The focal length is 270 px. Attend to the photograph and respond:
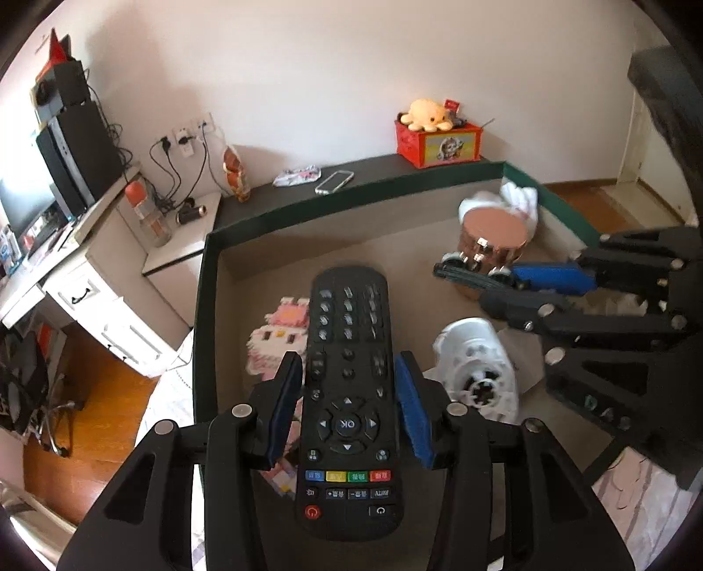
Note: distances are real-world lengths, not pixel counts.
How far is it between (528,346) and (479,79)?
54.39 inches

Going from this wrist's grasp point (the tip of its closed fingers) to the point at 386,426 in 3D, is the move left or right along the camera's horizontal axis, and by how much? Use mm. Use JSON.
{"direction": "right", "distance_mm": 18}

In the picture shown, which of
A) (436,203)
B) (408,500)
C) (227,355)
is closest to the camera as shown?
(408,500)

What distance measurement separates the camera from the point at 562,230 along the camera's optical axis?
0.168 m

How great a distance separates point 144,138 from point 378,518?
123.6cm

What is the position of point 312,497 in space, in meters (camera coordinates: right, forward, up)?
(-0.013, 0.084, -0.083)

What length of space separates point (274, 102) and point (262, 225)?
92.9cm

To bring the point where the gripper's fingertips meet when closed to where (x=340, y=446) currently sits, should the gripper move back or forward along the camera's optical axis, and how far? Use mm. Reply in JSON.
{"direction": "back", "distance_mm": 32}

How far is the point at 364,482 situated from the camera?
0.287ft

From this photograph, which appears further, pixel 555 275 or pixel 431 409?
pixel 555 275

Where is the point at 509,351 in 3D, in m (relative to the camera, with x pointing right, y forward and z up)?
(0.093, 0.130, -0.035)

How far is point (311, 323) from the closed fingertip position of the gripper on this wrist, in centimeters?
2.5

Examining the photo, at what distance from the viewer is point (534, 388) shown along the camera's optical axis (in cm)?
12.6

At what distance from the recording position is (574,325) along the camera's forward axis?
75mm

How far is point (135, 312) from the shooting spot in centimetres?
67.8

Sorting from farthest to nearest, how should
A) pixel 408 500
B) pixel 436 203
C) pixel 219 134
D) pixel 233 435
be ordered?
pixel 219 134 > pixel 436 203 > pixel 408 500 > pixel 233 435

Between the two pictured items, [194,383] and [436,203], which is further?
[436,203]

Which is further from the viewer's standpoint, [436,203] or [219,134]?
[219,134]

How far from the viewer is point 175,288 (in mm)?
848

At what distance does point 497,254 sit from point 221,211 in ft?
3.377

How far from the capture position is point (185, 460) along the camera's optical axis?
2.37 inches

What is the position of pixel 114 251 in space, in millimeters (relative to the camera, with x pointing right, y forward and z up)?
(-720, 613, 119)

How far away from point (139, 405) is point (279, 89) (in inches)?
56.52

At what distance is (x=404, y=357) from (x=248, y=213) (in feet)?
3.060

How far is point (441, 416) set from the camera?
0.073m

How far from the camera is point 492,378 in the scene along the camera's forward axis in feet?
0.325

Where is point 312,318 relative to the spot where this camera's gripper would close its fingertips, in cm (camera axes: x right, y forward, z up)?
(-1.6, 0.6, 2.0)
